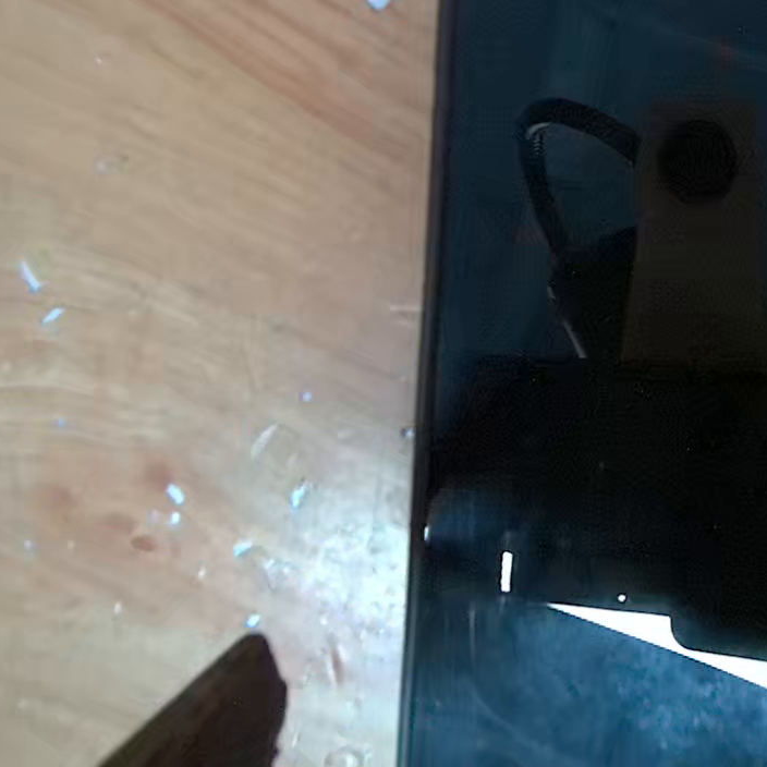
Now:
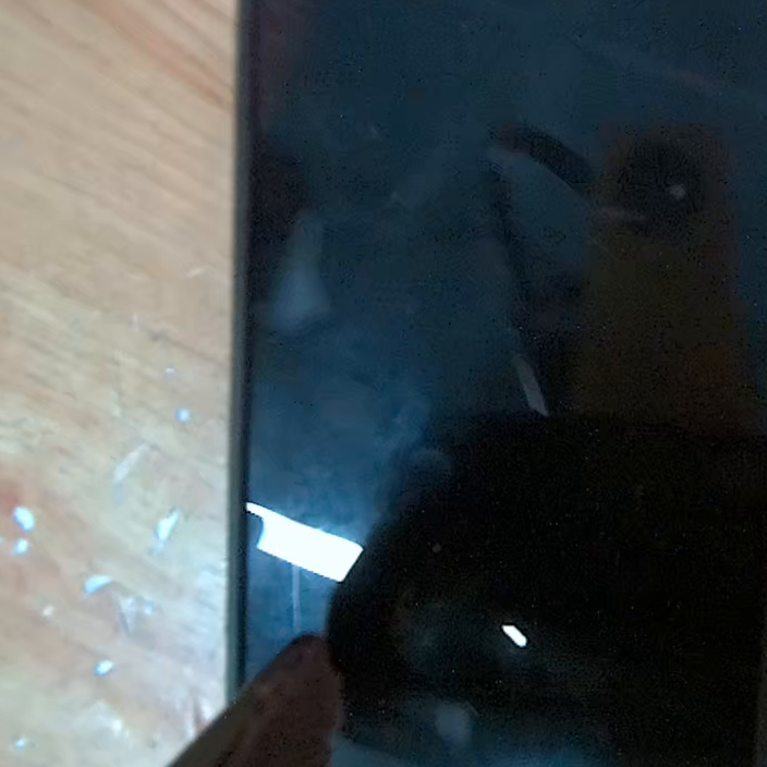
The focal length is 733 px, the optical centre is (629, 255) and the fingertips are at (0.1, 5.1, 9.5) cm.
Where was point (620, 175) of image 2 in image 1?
[675, 151]
